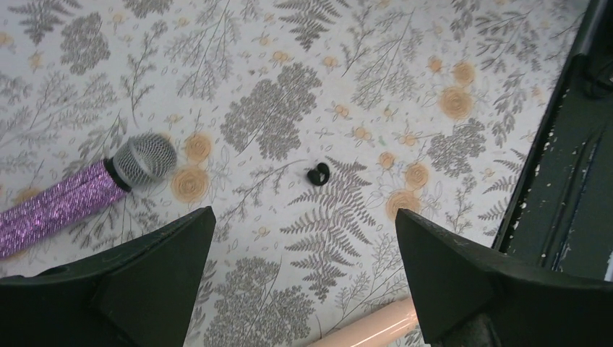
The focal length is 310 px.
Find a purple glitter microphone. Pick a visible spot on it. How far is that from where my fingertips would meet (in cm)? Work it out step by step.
Where the fingertips would meet: at (303, 216), depth ≈ 14.9 cm
Purple glitter microphone: at (87, 195), depth ≈ 28.6 cm
Forward = object depth - fingertip depth = 28.6 - 14.9 = 13.7 cm
Right of the fingertips ≈ -20.3 cm
Down from the fingertips ≈ -0.1 cm
Total distance = √(forward² + right² + down²) = √(13.7² + (-20.3)² + (-0.1)²) = 24.5 cm
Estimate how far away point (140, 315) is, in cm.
8.5
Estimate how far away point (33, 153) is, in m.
0.32
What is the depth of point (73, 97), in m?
0.34
